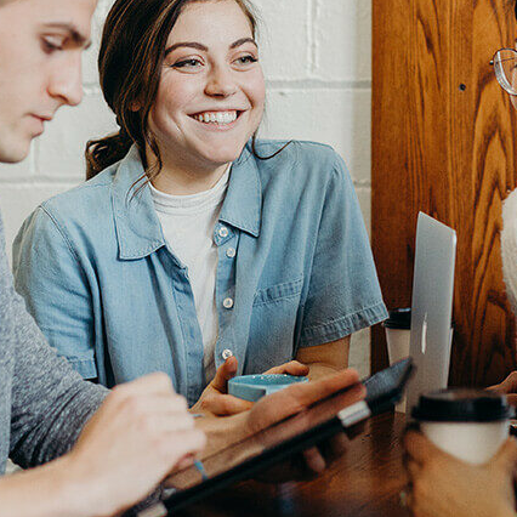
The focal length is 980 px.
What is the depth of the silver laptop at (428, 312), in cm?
111.9
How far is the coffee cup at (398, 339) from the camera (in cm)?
145.1
